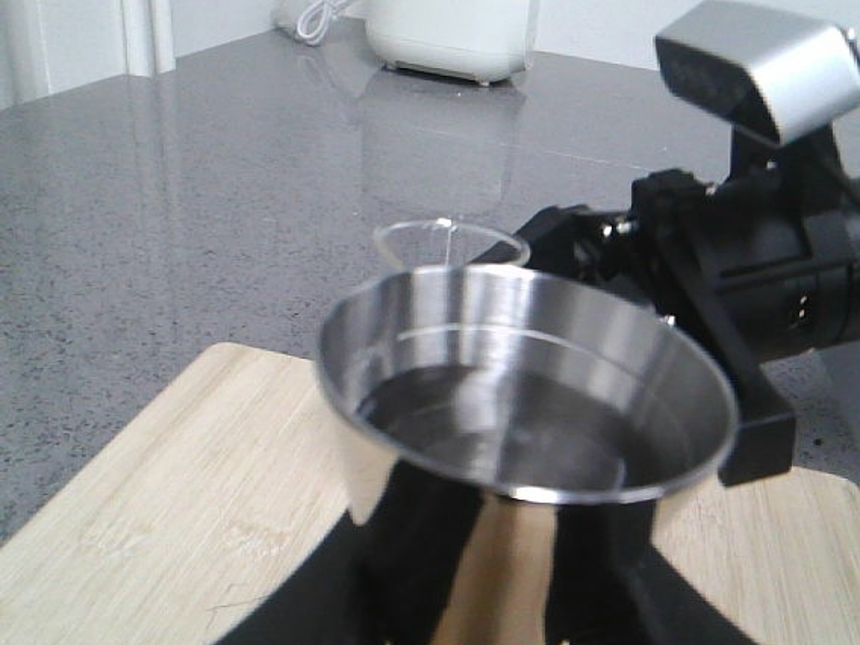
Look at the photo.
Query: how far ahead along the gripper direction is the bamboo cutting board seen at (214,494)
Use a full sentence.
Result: The remaining forward travel before the fingers are even with the bamboo cutting board seen at (214,494) is 12.0 centimeters.
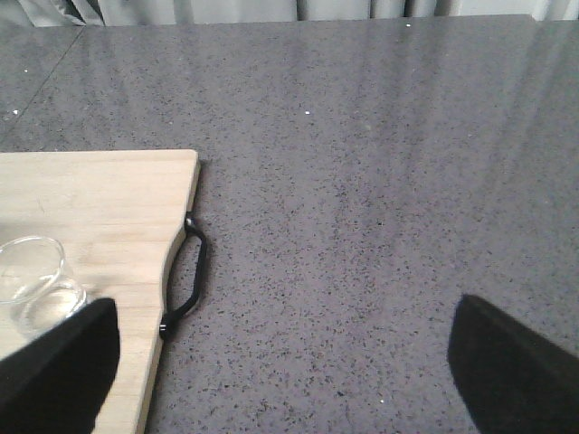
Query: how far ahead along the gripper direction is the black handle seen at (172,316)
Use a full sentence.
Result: The remaining forward travel before the fingers are even with the black handle seen at (172,316) is 16.3 centimeters.
